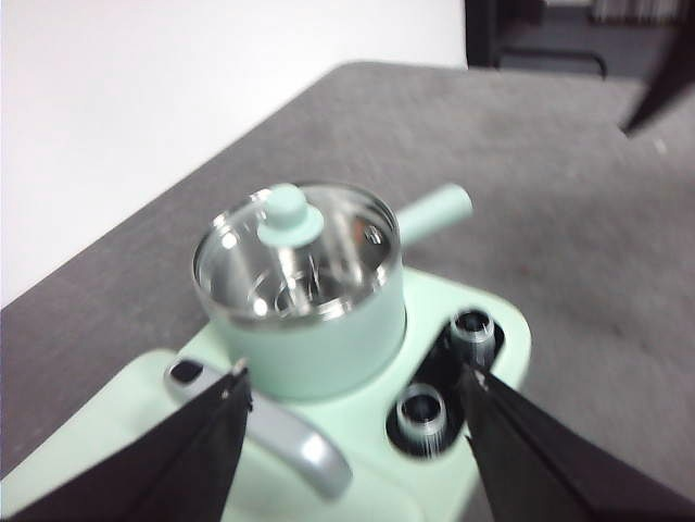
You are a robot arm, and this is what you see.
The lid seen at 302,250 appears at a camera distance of 36.8 cm.
